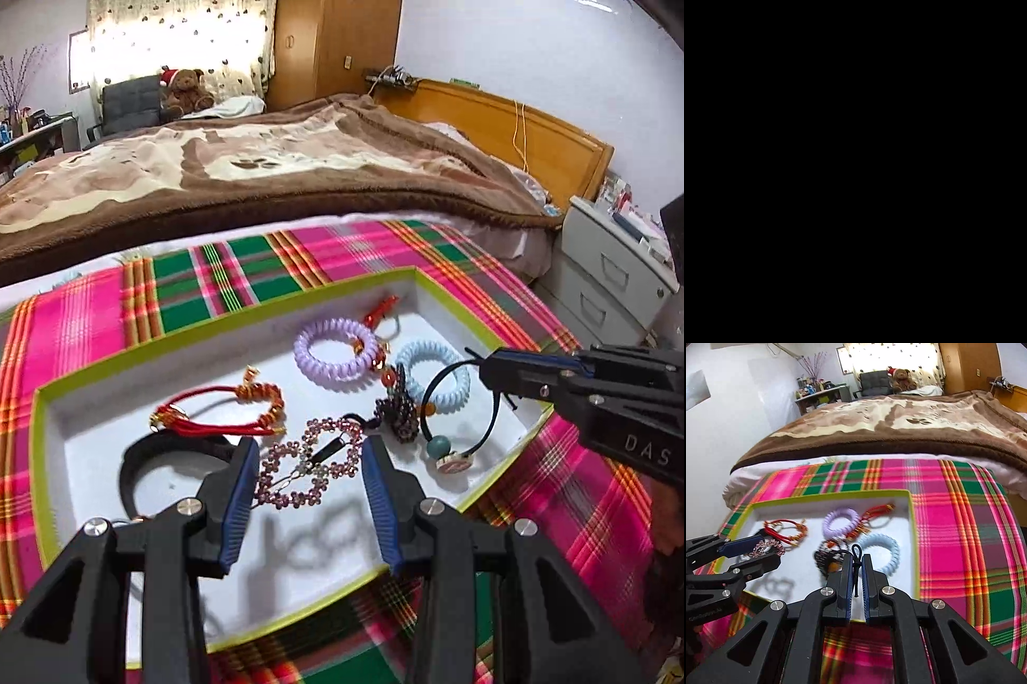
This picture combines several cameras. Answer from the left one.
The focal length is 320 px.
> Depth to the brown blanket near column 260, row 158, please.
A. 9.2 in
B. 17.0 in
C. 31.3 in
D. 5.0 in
C
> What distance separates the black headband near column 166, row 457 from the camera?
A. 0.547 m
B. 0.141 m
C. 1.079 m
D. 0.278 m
B
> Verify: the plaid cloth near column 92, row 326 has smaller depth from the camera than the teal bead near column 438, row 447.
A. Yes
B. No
B
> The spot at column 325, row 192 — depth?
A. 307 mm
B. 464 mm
B
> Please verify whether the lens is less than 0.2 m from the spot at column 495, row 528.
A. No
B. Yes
B
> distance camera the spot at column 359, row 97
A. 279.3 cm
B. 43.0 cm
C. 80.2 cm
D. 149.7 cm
D
